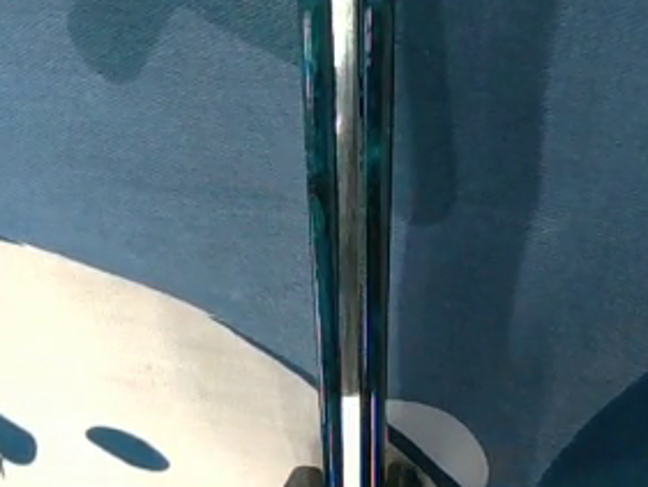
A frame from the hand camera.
How far does the point at 586,28 sit from the point at 139,79?
A) 5.5 cm
B) 2.5 cm
A
How far into the scene is the point at 139,79, counting from the camera?
A) 11.7 cm
B) 2.7 cm
C) 5.7 cm
A
What's the distance to the point at 635,234 from the camera position?
A) 15.4 cm
B) 6.5 cm
C) 23.6 cm
D) 10.0 cm
D
